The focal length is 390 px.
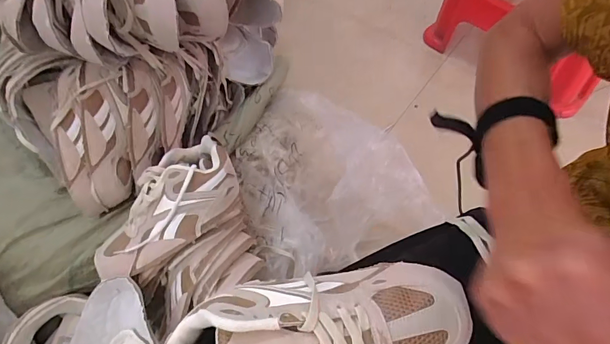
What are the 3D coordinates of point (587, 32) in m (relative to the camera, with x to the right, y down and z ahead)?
(0.205, -0.101, 0.282)

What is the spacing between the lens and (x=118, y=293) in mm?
548

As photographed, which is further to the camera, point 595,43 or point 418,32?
point 418,32

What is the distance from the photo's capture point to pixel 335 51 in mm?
1061

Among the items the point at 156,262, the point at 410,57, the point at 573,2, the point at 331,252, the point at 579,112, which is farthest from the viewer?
the point at 410,57

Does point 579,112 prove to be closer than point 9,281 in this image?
No

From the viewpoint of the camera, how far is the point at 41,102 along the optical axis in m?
0.651

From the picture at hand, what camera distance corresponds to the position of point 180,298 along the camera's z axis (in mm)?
548

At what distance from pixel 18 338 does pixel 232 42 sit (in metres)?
0.603

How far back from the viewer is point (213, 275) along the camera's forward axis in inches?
21.32

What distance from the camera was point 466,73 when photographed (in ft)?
3.130

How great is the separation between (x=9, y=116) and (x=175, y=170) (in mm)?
304

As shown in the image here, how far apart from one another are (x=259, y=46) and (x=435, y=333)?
63.0 centimetres

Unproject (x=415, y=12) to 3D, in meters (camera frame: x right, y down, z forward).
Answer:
(0.319, -0.457, 1.118)

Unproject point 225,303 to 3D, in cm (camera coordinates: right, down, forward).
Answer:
(-6.1, 10.2, 29.9)

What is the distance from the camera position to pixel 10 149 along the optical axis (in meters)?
0.679

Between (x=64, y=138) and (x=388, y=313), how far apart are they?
1.747 feet

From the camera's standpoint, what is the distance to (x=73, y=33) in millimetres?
506

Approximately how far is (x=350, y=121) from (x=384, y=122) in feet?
0.611

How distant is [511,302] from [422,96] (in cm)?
81.8

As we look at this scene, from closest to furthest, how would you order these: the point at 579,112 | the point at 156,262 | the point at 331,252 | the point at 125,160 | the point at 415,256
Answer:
the point at 415,256 < the point at 156,262 < the point at 125,160 < the point at 331,252 < the point at 579,112

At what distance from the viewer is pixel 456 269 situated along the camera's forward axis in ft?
1.157

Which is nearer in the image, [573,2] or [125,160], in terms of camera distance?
[573,2]
